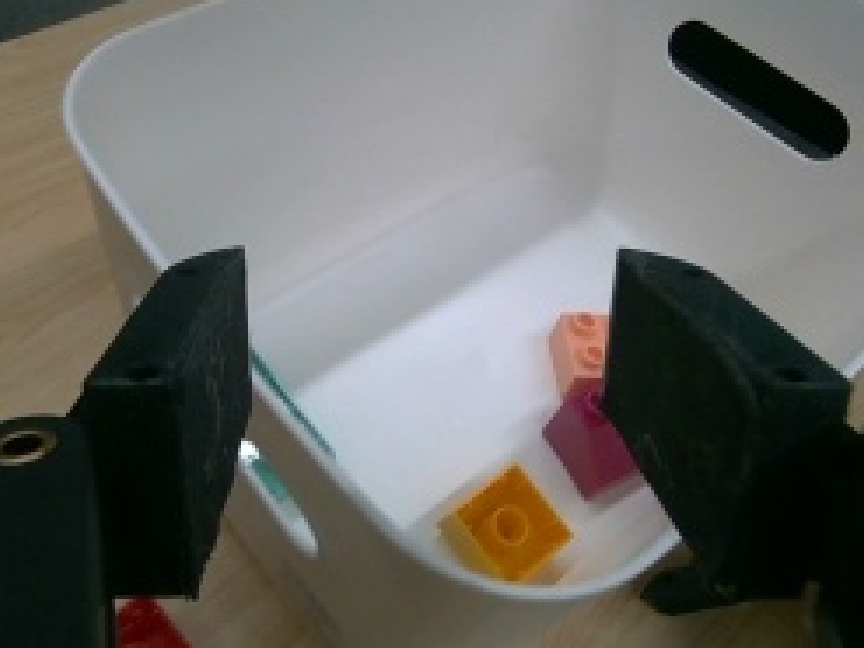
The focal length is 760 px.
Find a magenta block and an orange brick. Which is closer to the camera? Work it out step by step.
Magenta block: at (582, 432), depth ≈ 27.6 cm
Orange brick: at (501, 530), depth ≈ 24.6 cm
Depths: 24.6 < 27.6
Closer to the camera: orange brick
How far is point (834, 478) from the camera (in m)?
0.070
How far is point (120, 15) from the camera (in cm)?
45.1
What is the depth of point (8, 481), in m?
0.062
